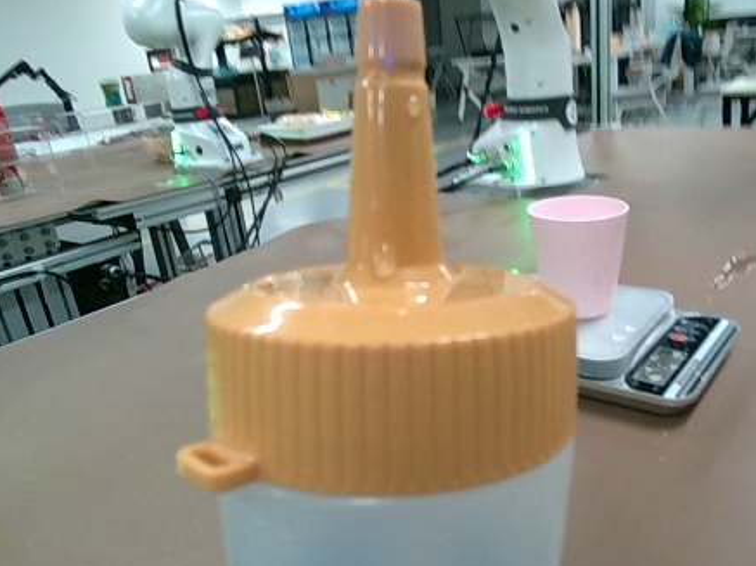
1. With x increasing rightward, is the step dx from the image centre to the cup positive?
yes
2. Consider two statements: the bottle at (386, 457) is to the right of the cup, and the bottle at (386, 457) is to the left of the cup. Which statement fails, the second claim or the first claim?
the first claim
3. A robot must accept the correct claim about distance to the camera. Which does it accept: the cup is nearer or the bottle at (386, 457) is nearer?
the bottle is nearer
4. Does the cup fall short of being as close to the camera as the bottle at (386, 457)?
yes
